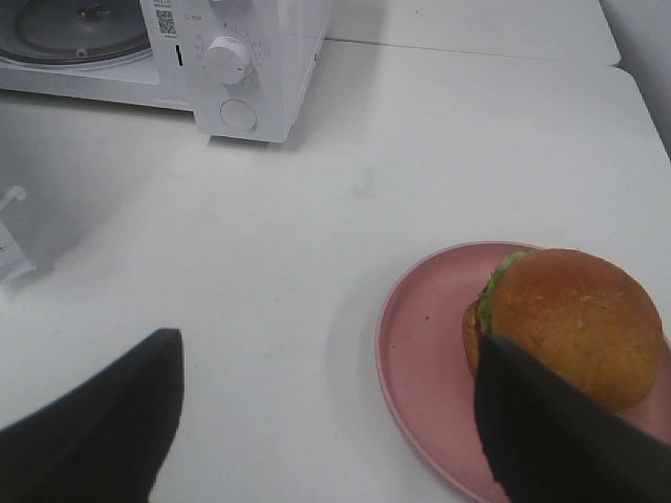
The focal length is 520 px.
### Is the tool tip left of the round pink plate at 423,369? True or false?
True.

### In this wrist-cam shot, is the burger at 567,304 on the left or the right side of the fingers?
right

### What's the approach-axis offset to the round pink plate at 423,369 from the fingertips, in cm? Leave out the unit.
21.0

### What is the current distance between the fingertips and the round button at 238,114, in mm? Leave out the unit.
425

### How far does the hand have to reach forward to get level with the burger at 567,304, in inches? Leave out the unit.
6.5

